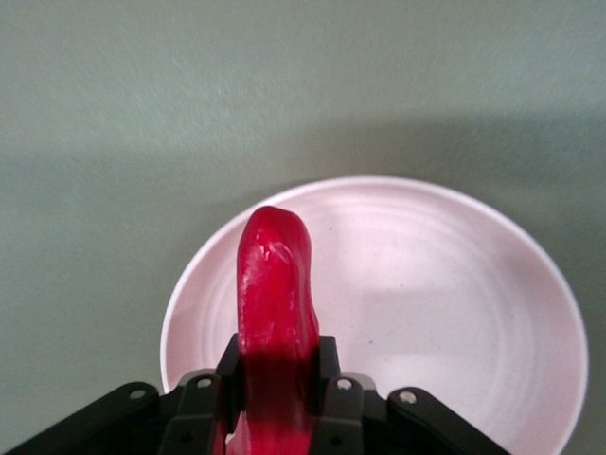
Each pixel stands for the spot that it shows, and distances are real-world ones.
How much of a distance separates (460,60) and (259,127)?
0.304ft

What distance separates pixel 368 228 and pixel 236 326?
0.281 ft

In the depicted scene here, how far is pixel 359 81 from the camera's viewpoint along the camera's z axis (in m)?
0.162

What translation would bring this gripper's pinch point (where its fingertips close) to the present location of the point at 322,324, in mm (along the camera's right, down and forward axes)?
(19, -14, 27)

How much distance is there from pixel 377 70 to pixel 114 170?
0.136 m

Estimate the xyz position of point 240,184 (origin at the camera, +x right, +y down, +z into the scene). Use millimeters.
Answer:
(-32, -23, 179)

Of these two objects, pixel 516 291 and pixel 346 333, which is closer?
pixel 516 291

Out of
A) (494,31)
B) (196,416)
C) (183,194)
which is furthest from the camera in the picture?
(183,194)

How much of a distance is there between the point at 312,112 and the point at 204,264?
0.281 ft

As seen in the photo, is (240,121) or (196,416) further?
(240,121)

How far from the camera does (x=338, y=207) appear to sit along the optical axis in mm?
169

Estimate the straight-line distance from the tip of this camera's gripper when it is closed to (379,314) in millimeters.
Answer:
57

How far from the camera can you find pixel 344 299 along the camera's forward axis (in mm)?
187

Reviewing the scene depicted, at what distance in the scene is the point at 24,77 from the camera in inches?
6.86

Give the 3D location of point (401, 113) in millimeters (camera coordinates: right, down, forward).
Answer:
(43, -53, 164)

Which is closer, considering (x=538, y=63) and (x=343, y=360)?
(x=538, y=63)

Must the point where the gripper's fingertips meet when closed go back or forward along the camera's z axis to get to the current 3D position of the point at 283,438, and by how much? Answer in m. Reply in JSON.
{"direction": "back", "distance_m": 0.041}

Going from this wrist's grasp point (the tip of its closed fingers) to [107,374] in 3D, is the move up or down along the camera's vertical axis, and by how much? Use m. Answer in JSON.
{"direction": "down", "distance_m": 0.023}

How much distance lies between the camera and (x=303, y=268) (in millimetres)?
129

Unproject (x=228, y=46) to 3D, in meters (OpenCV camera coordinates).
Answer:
(-0.035, -0.083, 0.163)

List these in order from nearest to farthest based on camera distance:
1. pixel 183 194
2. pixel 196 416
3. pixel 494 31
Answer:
pixel 196 416
pixel 494 31
pixel 183 194

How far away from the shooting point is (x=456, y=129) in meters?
0.164

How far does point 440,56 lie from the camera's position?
0.513 feet

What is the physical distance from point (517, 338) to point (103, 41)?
0.242 metres

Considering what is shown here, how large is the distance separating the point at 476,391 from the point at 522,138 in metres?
0.129

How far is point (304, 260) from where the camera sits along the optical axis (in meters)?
0.131

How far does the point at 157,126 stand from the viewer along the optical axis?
0.577 feet
